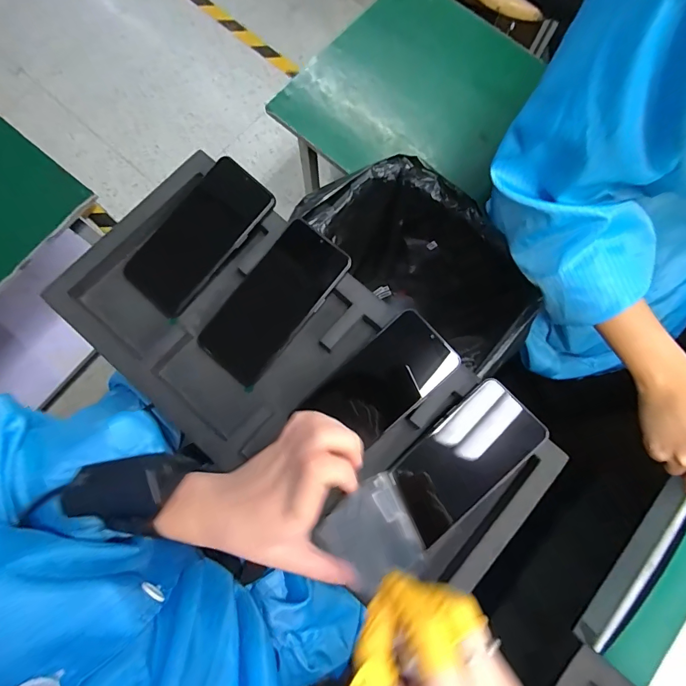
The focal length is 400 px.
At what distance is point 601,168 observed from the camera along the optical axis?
1.039ft

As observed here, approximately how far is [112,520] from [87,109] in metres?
1.630

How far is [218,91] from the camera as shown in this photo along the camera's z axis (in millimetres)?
1334

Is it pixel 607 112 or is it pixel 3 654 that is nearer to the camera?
pixel 3 654

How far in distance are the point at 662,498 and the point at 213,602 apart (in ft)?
1.480

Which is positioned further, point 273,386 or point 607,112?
point 273,386

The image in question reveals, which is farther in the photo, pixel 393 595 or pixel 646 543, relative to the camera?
pixel 646 543

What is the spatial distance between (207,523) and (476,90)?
83.1 cm

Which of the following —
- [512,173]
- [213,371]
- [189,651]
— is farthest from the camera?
[213,371]

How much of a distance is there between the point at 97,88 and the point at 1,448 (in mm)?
1536

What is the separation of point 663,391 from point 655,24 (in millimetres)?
303

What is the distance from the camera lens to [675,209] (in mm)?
455

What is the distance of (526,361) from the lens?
0.666 meters

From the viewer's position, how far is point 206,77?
1.304 metres

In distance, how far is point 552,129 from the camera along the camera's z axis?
1.031ft

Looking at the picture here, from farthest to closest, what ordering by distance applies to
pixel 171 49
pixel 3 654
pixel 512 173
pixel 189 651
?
pixel 171 49
pixel 512 173
pixel 189 651
pixel 3 654

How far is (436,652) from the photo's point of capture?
194 millimetres

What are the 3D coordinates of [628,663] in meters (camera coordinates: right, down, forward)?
(0.256, 0.288, 0.359)

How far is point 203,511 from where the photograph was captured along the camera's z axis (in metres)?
0.273

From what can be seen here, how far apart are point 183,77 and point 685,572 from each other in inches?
65.46

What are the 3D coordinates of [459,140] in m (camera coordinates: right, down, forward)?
(0.225, -0.392, 0.772)

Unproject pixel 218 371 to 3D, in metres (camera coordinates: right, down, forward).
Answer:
(-0.128, 0.030, 0.410)

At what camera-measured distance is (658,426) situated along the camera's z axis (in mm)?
381
